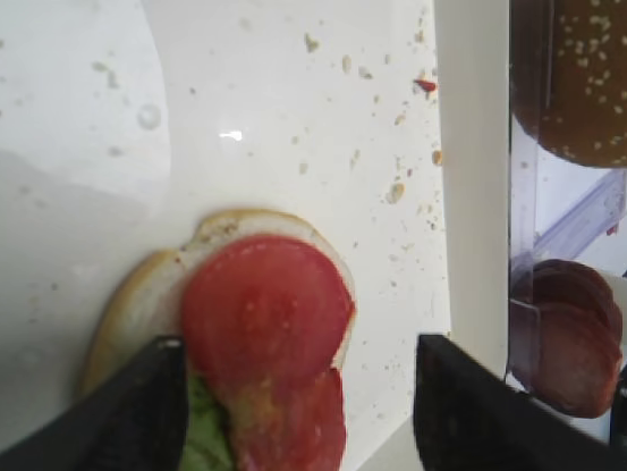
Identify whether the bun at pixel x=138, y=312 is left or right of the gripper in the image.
Left

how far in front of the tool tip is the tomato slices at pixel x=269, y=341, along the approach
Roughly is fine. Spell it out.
Twenty-three millimetres

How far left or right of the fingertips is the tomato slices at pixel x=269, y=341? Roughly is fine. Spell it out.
Left: eight millimetres

